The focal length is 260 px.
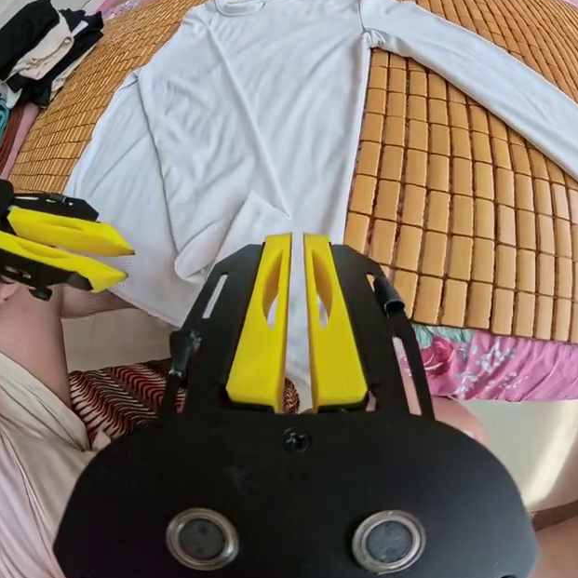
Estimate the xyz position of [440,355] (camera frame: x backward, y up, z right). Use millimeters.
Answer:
(-201, -61, 127)

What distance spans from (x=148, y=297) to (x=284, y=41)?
1.303 feet

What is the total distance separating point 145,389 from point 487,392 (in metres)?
0.47

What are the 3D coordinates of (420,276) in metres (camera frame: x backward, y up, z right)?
(-0.207, 0.007, 0.111)

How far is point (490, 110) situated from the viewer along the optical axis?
188 mm

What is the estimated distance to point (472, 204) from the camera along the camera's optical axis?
0.643ft

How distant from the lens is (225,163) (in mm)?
258

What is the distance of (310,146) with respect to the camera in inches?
9.29

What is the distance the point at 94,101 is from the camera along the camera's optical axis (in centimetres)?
37.3

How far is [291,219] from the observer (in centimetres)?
23.4

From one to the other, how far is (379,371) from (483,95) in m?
0.32

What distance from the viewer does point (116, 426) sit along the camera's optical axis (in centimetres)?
29.0

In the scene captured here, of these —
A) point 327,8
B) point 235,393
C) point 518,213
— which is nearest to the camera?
point 235,393

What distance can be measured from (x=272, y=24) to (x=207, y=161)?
28.3 centimetres

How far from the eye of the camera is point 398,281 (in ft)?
0.69

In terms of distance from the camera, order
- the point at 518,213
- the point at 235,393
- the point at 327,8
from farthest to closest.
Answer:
the point at 327,8 → the point at 518,213 → the point at 235,393

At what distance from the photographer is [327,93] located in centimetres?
23.6

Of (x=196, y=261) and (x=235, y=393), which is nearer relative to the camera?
(x=235, y=393)

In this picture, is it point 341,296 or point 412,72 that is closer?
point 341,296

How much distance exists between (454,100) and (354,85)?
0.388ft

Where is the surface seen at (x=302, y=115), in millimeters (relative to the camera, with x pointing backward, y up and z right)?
(-241, 185, 13)

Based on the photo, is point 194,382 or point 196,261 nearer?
point 194,382

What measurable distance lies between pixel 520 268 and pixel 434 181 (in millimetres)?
115
